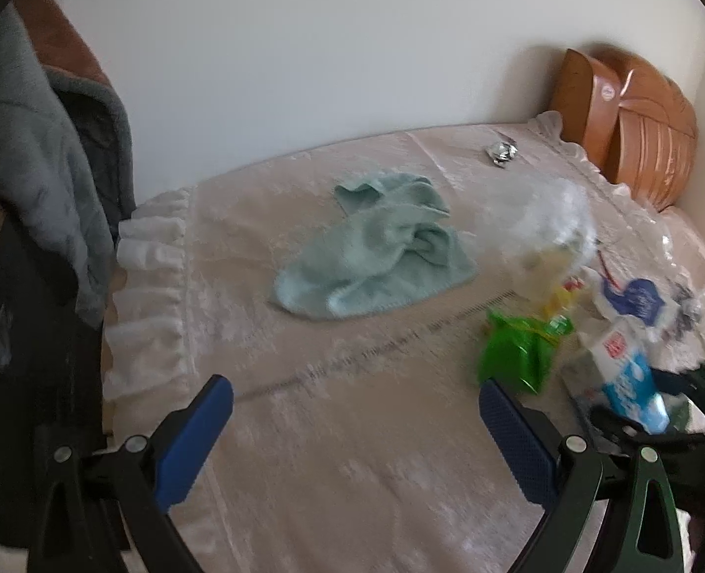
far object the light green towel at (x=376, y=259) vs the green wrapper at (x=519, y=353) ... The light green towel.
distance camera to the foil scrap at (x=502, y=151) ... 35 cm.
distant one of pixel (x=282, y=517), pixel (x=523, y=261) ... Pixel (x=523, y=261).
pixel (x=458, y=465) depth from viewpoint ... 17 cm.
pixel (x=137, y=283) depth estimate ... 26 cm.
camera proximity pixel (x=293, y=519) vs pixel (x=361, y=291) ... Pixel (x=293, y=519).
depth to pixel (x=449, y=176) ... 34 cm.
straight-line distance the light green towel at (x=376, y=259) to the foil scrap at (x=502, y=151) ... 27 cm.
